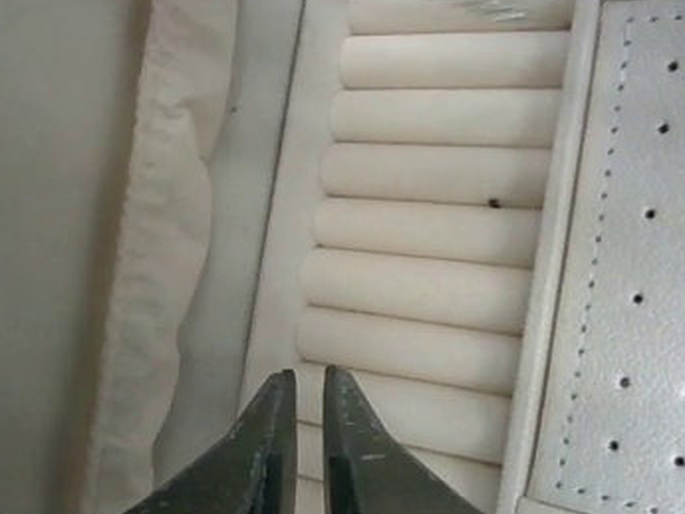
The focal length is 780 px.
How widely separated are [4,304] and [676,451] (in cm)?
13.4

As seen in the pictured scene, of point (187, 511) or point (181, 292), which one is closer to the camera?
point (187, 511)

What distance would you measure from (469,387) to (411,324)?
0.019 metres

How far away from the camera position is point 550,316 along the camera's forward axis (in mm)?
158

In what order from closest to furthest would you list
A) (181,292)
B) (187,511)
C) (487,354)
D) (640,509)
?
1. (187,511)
2. (640,509)
3. (487,354)
4. (181,292)

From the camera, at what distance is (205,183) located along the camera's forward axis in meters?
0.189

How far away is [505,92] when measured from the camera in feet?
0.563

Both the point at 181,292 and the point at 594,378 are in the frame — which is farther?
the point at 181,292

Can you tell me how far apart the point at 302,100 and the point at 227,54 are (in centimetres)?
2.1

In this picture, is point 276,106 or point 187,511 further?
point 276,106

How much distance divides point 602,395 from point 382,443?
0.213ft

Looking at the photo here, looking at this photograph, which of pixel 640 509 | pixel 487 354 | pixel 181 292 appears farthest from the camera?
pixel 181 292

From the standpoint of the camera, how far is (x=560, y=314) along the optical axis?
0.157 m

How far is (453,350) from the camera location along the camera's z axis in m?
0.169

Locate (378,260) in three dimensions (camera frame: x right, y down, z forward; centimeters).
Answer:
(0.8, 0.1, 18.1)

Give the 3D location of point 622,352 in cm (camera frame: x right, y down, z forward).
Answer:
(5.4, 1.8, 15.1)

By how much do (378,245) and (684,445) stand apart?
0.077 meters

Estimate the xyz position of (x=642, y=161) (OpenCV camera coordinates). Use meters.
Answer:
(0.058, -0.018, 0.152)

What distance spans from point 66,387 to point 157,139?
0.060 meters

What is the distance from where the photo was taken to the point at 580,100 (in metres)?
0.159

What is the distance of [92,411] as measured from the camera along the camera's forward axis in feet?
0.556

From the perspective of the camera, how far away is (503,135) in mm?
171

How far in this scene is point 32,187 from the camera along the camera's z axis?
16.1 cm
